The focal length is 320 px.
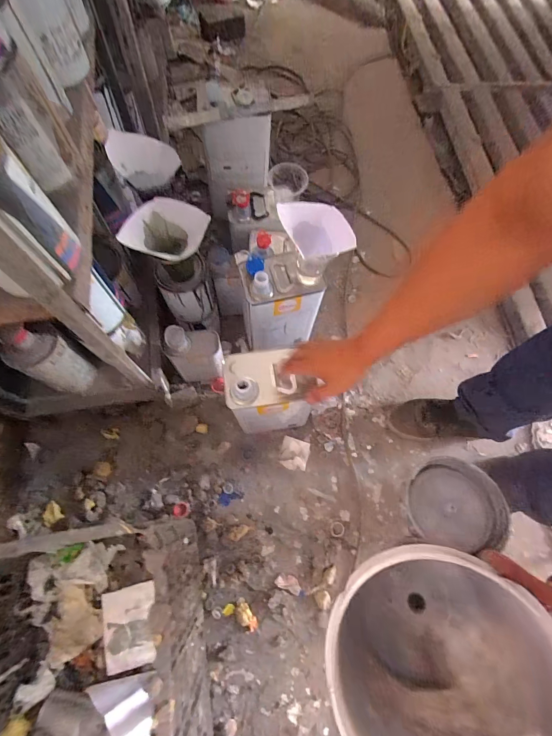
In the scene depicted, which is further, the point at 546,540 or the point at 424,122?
the point at 424,122

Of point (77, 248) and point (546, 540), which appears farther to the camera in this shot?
point (546, 540)

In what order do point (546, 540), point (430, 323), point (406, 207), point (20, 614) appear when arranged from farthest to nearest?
point (406, 207)
point (546, 540)
point (20, 614)
point (430, 323)

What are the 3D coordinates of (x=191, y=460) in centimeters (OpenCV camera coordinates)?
(-20.3, 22.3, 76.6)

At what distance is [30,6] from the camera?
43.4cm

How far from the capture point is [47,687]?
53.7 centimetres

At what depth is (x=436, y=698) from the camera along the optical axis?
0.608 ft

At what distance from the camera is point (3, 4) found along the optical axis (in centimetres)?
38.4

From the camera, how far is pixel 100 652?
1.902ft

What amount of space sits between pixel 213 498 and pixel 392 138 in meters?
1.589

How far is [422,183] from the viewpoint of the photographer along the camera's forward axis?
155.0 centimetres

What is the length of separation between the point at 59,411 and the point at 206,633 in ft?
1.832

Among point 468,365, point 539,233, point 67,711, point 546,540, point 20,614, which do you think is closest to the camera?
point 539,233

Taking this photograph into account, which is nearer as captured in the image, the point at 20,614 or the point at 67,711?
the point at 67,711

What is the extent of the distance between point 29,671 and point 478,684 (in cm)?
74.6

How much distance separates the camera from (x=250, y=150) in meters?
0.808

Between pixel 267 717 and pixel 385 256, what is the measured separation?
1212 mm

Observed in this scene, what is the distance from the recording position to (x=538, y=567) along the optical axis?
0.694 metres

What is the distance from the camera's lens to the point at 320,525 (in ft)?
2.339

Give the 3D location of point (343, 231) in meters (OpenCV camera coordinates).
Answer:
(0.122, -0.245, 0.597)

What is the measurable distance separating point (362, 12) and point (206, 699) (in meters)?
2.566

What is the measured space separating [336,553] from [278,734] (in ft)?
1.082

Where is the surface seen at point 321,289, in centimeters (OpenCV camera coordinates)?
(9.0, -15.6, 65.9)
